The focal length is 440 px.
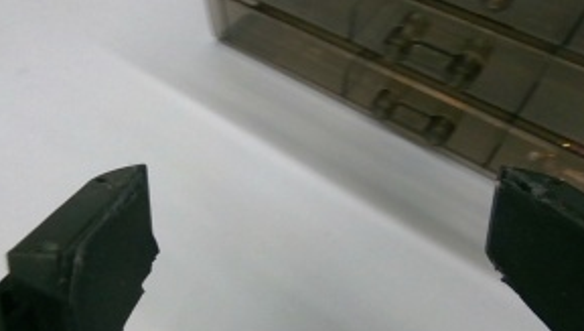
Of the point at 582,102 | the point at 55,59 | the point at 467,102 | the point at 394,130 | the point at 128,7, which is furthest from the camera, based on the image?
the point at 128,7

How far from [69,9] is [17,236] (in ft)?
0.486

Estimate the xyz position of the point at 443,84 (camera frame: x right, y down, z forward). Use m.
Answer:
(0.059, -0.032, 0.172)

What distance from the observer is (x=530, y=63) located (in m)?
0.145

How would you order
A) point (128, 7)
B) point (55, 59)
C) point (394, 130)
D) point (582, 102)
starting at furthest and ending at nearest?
point (128, 7) > point (55, 59) > point (394, 130) > point (582, 102)

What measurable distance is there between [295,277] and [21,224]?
120mm

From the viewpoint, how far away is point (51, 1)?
0.870 ft

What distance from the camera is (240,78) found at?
22.7cm

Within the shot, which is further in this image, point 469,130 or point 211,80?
point 211,80

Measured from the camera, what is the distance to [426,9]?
0.499 ft

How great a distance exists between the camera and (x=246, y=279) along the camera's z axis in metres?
0.171

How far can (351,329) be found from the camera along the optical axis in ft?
0.527

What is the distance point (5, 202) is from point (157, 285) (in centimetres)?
8.3

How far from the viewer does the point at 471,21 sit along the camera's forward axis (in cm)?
14.6

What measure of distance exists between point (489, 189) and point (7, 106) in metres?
0.236

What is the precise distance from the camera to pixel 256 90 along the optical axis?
8.77 inches

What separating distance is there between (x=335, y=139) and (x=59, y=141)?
5.19 inches

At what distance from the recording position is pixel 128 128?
0.694ft

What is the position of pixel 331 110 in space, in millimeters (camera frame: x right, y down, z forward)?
(19, -27, 215)

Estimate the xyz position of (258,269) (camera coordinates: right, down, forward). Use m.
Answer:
(-0.013, 0.041, 0.173)

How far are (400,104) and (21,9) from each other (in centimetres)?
23.3

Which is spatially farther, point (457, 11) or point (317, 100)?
point (317, 100)

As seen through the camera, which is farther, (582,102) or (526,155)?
(526,155)
